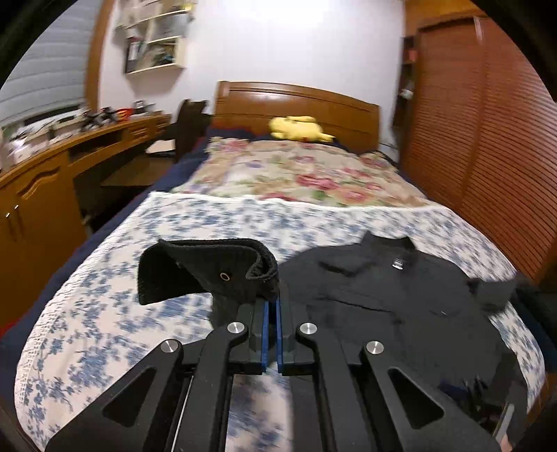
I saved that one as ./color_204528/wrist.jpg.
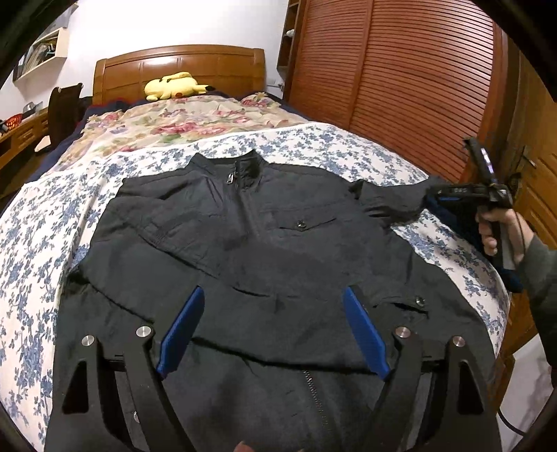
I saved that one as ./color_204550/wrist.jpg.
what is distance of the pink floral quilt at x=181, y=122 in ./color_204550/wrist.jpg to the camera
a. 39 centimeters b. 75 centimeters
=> b
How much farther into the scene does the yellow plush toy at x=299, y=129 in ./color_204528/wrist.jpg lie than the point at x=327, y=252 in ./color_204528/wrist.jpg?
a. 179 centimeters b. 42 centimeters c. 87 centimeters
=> c
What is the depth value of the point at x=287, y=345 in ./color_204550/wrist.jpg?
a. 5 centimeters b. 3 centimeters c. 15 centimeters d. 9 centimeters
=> c
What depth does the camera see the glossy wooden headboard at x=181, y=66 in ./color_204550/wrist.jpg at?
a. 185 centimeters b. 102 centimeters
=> b
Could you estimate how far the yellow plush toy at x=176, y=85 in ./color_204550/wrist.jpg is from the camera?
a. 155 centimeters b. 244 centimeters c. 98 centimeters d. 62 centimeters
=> c
